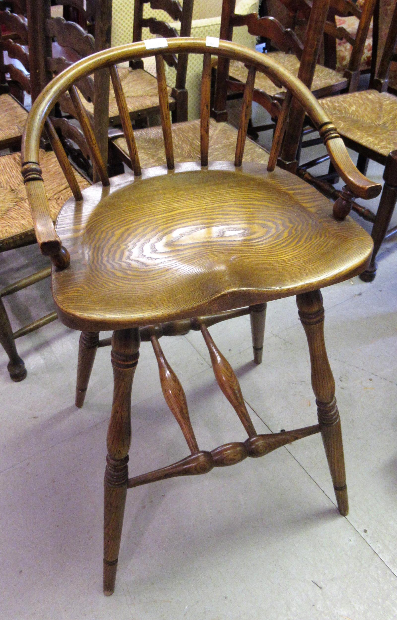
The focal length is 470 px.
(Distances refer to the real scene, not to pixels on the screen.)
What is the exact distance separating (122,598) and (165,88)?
1.00m

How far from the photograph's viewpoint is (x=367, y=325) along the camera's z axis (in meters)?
1.47

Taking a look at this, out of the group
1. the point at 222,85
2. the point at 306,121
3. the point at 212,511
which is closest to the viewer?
the point at 212,511

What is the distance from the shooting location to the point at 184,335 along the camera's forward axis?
1464mm

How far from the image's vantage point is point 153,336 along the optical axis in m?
1.03

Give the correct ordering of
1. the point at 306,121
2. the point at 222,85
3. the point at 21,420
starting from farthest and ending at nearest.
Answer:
the point at 306,121 → the point at 222,85 → the point at 21,420

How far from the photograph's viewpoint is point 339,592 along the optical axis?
2.98 feet

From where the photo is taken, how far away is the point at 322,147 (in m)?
2.40

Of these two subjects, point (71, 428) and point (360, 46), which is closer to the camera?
point (71, 428)

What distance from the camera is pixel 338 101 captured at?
1.61 meters

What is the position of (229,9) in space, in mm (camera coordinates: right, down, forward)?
(90, -874, 1363)

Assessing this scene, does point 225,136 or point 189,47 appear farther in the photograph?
point 225,136

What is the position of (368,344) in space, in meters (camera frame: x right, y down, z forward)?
(0.51, 0.10, 1.40)

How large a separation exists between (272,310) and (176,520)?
752 millimetres

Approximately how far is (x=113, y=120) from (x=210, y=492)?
3.91 feet

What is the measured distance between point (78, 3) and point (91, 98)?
38cm

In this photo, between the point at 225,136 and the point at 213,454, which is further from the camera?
the point at 225,136

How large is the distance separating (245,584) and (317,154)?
198cm

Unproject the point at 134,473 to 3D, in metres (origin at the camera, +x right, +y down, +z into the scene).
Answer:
(-0.15, 0.39, 1.11)

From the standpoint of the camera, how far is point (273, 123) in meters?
2.29

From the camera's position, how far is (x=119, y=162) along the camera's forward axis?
1.56 meters

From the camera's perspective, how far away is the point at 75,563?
3.16 ft

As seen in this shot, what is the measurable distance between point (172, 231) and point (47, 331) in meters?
0.80
